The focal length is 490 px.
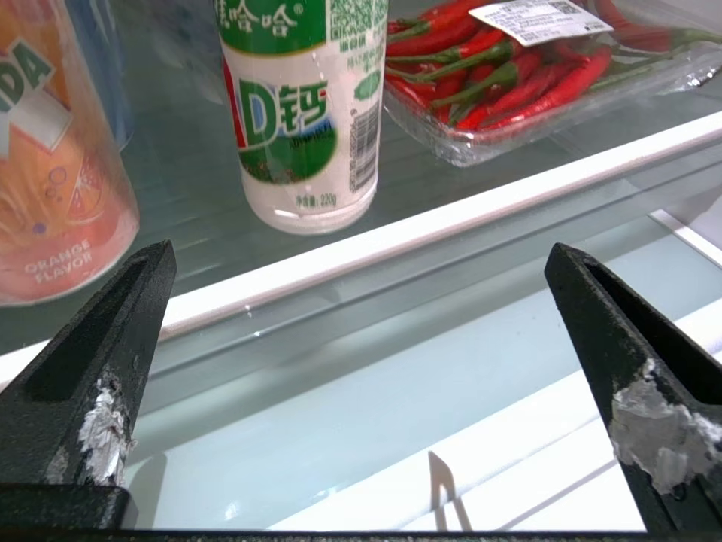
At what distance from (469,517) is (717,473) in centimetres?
16.3

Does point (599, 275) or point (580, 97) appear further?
point (580, 97)

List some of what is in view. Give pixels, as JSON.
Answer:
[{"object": "white bottle", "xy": [304, 113]}]

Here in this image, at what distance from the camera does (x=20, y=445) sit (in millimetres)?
61

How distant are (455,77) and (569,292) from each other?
0.18 metres

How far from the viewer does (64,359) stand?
78 mm

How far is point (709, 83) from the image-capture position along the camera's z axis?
27.5 cm

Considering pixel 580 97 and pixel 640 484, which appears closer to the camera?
pixel 640 484

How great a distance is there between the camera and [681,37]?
27.4cm

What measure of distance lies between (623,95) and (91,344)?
26.6 centimetres

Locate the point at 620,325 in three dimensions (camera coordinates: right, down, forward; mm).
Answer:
(45, 10, 91)

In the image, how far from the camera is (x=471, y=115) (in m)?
0.24

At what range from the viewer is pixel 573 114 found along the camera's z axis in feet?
0.80

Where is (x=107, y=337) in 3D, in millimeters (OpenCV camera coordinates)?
(-44, 11, 81)

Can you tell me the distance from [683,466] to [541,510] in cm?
16.2

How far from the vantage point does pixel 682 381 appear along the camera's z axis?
85 millimetres

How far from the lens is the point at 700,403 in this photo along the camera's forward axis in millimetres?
76
